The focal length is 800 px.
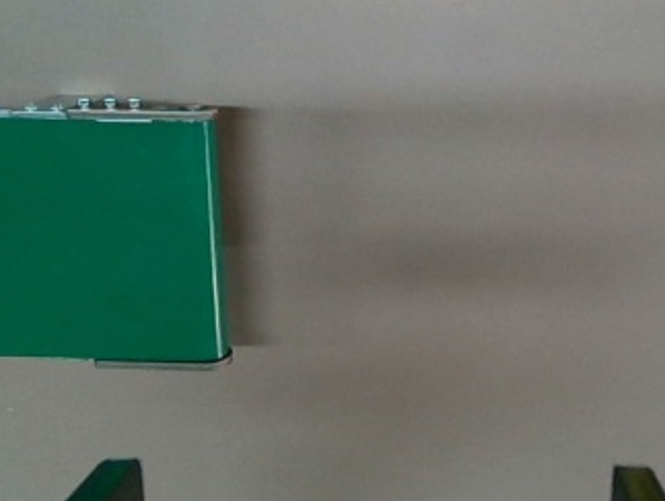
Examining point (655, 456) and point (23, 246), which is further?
point (655, 456)

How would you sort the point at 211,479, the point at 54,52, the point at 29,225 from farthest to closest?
the point at 211,479, the point at 54,52, the point at 29,225

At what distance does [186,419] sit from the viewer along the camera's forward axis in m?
0.60

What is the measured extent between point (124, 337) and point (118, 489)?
1.222 ft

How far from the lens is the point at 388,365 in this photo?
56.8cm

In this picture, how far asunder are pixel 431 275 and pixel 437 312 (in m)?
0.03

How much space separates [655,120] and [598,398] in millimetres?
202

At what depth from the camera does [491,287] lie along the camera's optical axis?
1.761 feet

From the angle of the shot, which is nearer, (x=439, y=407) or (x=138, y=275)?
(x=138, y=275)

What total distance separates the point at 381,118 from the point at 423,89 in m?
0.03

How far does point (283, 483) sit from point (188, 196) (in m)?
0.25

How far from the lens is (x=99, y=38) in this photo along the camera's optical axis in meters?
0.52

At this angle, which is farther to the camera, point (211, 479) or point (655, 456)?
point (211, 479)

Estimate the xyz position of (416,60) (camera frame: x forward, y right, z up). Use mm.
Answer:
(492, 53, 119)

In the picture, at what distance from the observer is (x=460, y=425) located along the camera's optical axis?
576mm

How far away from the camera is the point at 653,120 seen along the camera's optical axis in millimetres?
482

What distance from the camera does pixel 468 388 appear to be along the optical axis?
565 mm

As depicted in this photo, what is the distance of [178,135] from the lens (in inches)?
18.15

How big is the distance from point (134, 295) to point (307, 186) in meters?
0.13

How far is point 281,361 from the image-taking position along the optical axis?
57.8 cm

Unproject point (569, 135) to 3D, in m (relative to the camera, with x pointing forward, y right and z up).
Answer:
(0.494, 0.152, 0.074)

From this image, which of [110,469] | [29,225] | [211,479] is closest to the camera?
[110,469]

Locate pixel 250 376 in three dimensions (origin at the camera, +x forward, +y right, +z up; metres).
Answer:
(0.585, -0.056, -0.088)
